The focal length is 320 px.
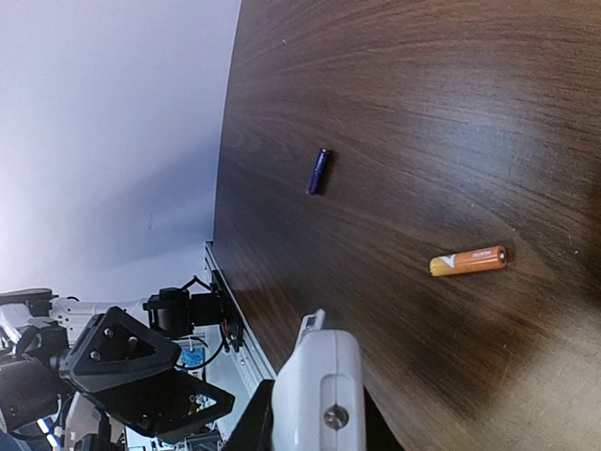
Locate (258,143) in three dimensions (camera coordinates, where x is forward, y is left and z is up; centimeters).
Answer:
(41.9, 6.2, 10.8)

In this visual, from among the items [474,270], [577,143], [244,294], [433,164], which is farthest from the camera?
[244,294]

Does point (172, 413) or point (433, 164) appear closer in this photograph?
point (433, 164)

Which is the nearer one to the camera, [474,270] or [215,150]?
[474,270]

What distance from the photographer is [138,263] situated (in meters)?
0.687

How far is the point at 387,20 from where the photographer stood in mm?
191

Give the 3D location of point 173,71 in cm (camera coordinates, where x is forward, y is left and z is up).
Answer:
(58.2, 27.8, 32.0)

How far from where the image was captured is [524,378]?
4.52 inches

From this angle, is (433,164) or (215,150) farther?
(215,150)

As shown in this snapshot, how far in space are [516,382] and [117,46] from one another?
0.773 meters

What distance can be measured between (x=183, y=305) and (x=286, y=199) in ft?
1.035

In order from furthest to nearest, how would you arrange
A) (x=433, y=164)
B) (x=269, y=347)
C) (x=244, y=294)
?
(x=244, y=294) → (x=269, y=347) → (x=433, y=164)

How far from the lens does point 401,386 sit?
19.0cm

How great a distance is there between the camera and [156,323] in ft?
1.602

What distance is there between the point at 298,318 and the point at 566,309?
0.863ft

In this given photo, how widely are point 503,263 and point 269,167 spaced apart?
1.003 feet

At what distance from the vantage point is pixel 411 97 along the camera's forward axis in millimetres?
180

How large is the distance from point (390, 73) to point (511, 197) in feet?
0.391

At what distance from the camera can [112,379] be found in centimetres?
15.9

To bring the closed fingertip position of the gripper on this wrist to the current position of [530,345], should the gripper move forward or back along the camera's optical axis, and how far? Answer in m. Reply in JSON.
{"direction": "forward", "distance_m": 0.023}

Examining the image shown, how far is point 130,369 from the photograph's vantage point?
0.161 meters

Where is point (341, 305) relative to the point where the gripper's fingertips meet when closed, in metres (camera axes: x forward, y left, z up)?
(0.163, -0.028, -0.013)

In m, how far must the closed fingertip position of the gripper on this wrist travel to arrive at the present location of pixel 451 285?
0.105

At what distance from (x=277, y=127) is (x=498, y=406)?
34.2cm

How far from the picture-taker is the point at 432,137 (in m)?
0.169

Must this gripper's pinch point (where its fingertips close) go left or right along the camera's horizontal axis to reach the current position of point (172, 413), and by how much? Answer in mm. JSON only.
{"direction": "left", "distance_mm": 107}

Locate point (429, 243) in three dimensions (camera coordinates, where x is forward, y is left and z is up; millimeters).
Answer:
(174, -72, -12)
